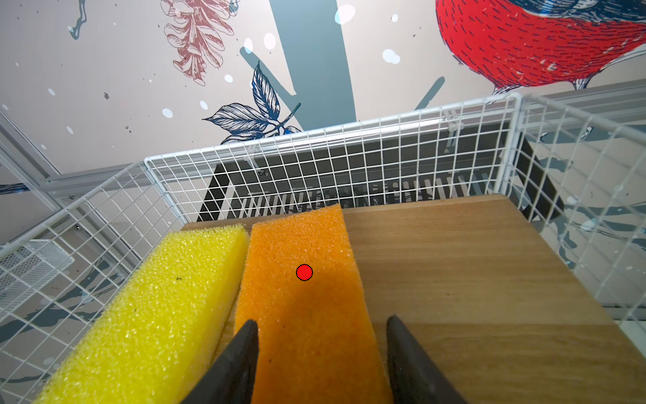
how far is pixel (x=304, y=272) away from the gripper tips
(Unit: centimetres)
3.5
